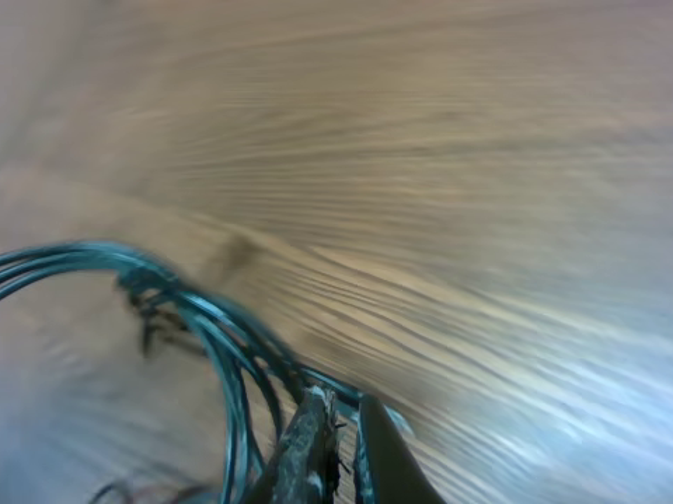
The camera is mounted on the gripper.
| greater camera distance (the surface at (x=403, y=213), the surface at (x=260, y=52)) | The surface at (x=260, y=52). |
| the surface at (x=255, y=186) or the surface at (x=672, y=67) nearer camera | The surface at (x=672, y=67). |
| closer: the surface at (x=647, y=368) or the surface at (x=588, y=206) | The surface at (x=647, y=368). |
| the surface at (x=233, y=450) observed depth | 29.5 centimeters. |
